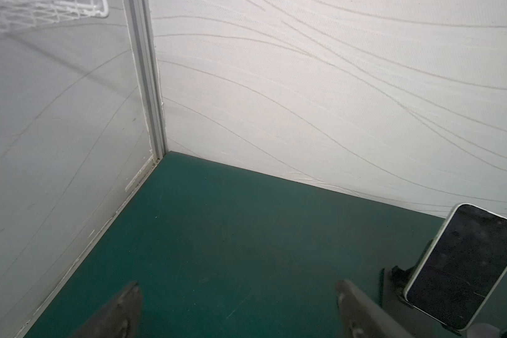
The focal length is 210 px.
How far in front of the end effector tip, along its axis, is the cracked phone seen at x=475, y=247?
13.1 centimetres.
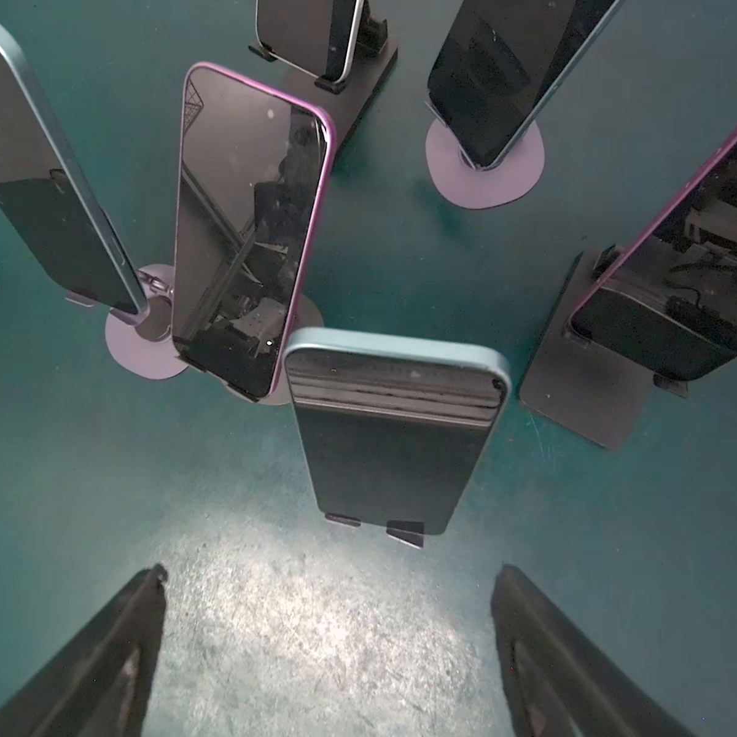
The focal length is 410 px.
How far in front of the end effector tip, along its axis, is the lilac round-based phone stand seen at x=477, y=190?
26.1 centimetres.
